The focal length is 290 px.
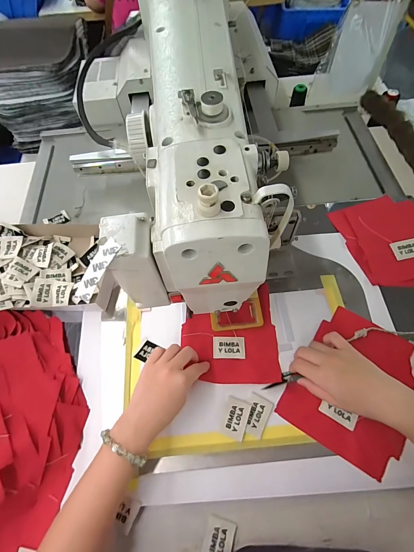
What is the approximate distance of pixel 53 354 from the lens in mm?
443

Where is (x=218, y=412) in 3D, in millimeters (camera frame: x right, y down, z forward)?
(16, 193, 405)

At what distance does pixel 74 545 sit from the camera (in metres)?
0.29

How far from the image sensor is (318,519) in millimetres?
369

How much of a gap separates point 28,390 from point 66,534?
0.603 feet

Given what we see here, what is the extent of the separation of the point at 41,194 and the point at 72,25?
512 mm

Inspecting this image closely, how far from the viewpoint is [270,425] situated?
39.6 cm

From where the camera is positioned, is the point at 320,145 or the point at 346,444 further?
the point at 320,145

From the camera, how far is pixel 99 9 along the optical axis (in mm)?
1263

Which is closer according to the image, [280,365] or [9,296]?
[280,365]

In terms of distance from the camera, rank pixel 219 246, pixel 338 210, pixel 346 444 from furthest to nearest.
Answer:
pixel 338 210 > pixel 346 444 > pixel 219 246

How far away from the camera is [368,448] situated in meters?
0.38

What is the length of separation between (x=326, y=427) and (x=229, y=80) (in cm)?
46.8

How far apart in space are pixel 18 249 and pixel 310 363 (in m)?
0.53

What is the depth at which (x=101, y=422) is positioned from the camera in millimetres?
417

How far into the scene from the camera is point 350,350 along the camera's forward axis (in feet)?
1.23

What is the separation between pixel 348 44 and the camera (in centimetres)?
77.3

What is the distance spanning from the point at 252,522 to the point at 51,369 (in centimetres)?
34.8

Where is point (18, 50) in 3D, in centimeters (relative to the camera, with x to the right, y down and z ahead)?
(-49.6, -59.4, 75.0)

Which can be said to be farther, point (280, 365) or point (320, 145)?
point (320, 145)

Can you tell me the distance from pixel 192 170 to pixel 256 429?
0.34m

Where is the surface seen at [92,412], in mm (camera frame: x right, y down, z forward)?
(-168, 200, 419)

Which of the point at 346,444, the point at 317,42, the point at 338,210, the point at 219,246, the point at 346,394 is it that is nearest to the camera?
the point at 219,246
